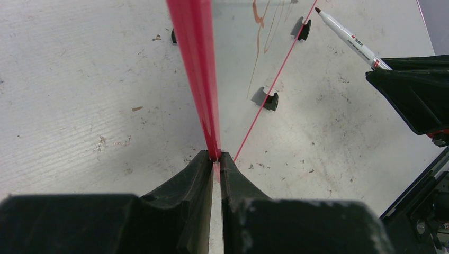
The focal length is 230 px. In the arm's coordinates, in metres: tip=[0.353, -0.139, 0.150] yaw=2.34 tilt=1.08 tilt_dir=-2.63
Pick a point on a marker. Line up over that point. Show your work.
Marker: at (345, 34)
Where the gripper would land: (169, 157)
Offset right in the picture ~ 0.143 m
Offset up in the picture ~ 0.123 m
Picture right, in the arm's axes = (cos(yaw), sin(yaw)) = (cos(2.34), sin(2.34)) = (-0.696, 0.718)
Picture up, in the arm's axes = (-sin(yaw), cos(yaw)) = (-0.718, -0.696)
Move = offset right * picture right + offset up * picture up = 0.143 * (-0.696, 0.718) + 0.123 * (-0.718, -0.696) = (-0.188, 0.017) m
New position = tip + move = (0.353, -0.139) + (-0.188, 0.017) = (0.165, -0.122) m
Length of the move = sqrt((-0.188)**2 + 0.017**2) = 0.189 m
Already lined up (within 0.02 m)? 0.189 >= 0.02, so no
